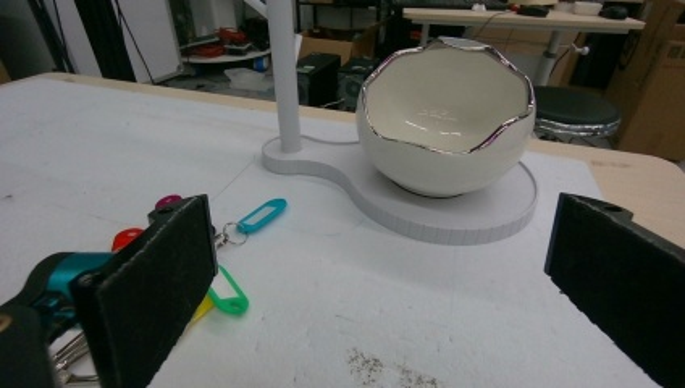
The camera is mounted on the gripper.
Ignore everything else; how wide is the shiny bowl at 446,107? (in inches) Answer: 5.0 in
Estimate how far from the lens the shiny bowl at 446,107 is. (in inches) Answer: It's roughly 12.3 in from the lens.
